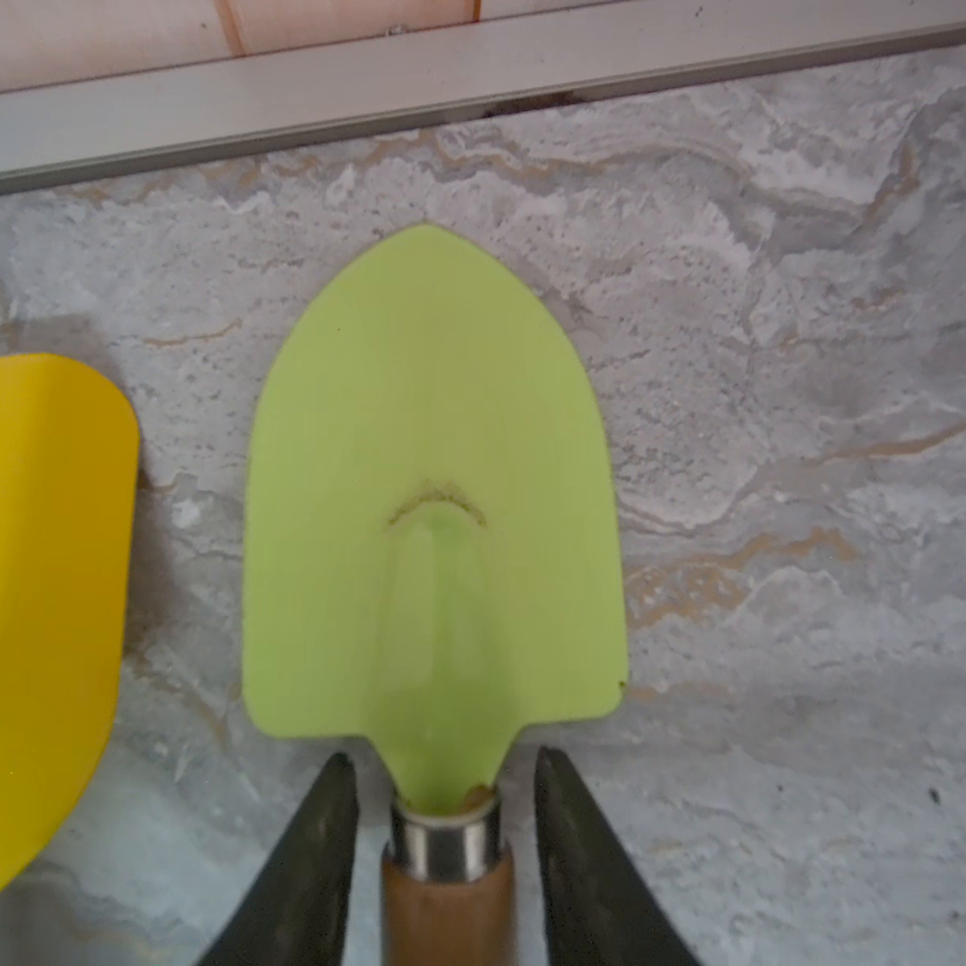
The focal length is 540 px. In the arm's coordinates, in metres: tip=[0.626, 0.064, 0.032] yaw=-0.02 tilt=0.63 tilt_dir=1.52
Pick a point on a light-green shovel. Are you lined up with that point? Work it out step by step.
Light-green shovel: at (432, 501)
Where the gripper would land, going straight down: (455, 784)
Gap right in the image ≈ -0.005 m
Gap up in the image ≈ 0.046 m
Image right, in the arm's axes = (cos(yaw), sin(yaw)) = (cos(-0.02), sin(-0.02)) = (1.000, -0.020)
Image up, in the arm's axes = (-sin(yaw), cos(yaw)) = (0.020, 1.000)
Move = gap right × image right + gap up × image up = -0.005 × (1.000, -0.020) + 0.046 × (0.020, 1.000) = (-0.004, 0.046) m
Target = tip + move = (0.626, 0.064) + (-0.004, 0.046) = (0.622, 0.110) m
Distance to move = √((-0.004)² + 0.046²) = 0.046 m
Lined up (within 0.02 m)? 0.046 ≥ 0.02, so no
